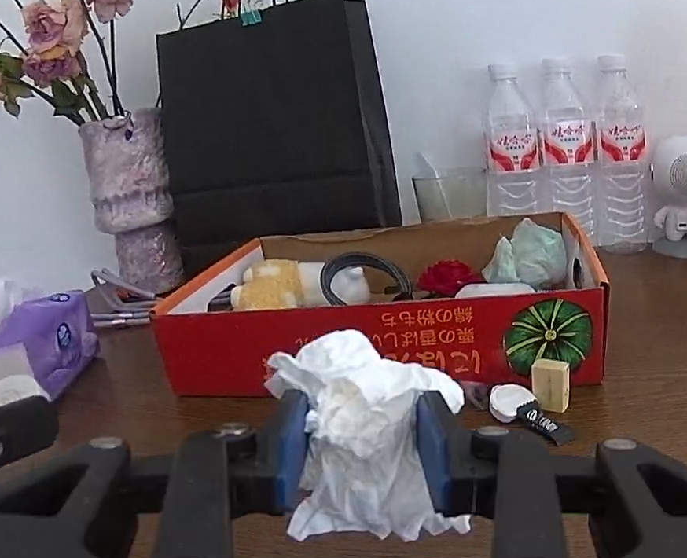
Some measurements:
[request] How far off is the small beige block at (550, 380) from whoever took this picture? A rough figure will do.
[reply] Maybe 34 centimetres.
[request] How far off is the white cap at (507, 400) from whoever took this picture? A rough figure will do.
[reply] Maybe 35 centimetres.
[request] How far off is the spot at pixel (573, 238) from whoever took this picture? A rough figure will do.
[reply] Maybe 48 centimetres.
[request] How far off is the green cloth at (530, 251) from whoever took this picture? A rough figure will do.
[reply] Maybe 52 centimetres.
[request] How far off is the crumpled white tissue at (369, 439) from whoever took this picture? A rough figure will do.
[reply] Maybe 13 centimetres.
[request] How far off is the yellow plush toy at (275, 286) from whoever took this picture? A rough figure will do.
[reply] Maybe 53 centimetres.
